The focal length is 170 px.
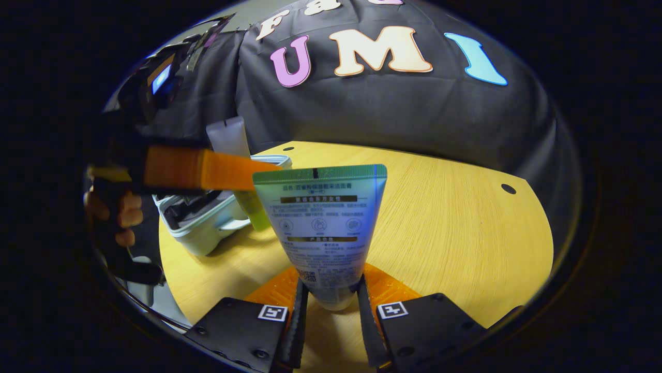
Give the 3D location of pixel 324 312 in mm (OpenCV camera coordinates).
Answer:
(-9, 154, 138)

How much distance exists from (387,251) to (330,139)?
638 millimetres

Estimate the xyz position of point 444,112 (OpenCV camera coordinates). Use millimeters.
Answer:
(376, -299, 391)

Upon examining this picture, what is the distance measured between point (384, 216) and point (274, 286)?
0.756 feet

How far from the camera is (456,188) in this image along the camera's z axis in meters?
0.307

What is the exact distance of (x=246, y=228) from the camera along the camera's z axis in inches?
11.62

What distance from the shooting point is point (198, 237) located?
0.197 meters

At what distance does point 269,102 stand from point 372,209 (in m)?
0.978

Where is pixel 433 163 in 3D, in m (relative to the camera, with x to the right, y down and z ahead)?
(0.318, -0.098, 0.441)

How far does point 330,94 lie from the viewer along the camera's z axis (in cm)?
57.5

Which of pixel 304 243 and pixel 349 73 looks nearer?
pixel 304 243

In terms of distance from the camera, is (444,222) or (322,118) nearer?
(444,222)

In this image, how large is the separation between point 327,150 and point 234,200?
480mm

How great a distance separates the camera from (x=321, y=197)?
2.54 inches

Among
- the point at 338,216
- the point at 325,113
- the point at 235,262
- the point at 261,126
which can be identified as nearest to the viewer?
the point at 338,216

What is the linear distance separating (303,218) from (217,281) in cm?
25.3

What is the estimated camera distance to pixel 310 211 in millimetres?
67

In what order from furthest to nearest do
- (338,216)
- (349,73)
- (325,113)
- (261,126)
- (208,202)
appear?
(261,126), (325,113), (349,73), (208,202), (338,216)

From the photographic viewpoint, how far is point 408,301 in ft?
0.210

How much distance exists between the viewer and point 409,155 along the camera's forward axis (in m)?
0.519

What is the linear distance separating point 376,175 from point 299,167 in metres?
0.499

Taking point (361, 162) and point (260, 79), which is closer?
point (361, 162)

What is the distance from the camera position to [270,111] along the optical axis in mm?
801
